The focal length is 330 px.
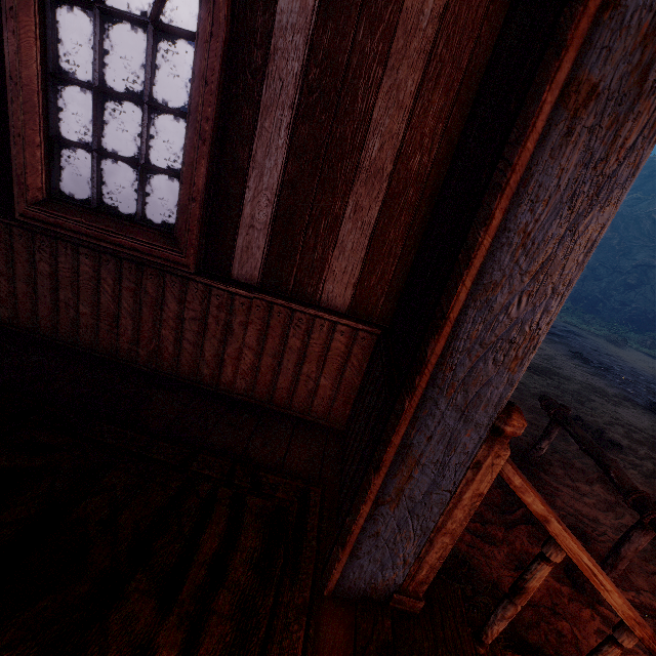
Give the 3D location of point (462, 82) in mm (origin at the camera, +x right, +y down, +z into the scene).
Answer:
(694, -1264, 1689)

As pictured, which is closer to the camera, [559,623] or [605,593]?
[605,593]

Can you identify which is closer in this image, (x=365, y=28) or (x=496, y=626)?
(x=496, y=626)

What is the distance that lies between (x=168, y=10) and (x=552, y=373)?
1047cm

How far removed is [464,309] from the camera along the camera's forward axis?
0.94m

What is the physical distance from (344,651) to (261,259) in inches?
76.7

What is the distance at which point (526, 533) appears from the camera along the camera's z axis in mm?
3262

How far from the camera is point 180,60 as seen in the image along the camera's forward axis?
5.21 m

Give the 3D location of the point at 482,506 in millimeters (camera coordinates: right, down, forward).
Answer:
(1618, 1876, 3439)

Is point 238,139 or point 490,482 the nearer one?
point 490,482

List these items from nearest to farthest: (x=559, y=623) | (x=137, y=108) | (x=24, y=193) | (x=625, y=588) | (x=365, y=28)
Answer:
(x=365, y=28) < (x=24, y=193) < (x=559, y=623) < (x=625, y=588) < (x=137, y=108)

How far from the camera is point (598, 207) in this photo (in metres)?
0.82

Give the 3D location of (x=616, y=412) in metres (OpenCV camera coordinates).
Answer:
(6.21, 1.82, 7.05)

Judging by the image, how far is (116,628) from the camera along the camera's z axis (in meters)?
1.12

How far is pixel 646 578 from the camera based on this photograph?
126 inches

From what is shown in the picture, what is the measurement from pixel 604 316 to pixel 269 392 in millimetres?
23727

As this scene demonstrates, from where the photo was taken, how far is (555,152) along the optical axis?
0.79 m

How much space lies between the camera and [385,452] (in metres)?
1.12

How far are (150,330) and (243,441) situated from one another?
41.2 inches

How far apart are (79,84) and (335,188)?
1585mm

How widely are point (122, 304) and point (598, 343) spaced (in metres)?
16.8

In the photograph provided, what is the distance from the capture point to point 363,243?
2.02m

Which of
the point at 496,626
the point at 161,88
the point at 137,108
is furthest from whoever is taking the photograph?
the point at 161,88
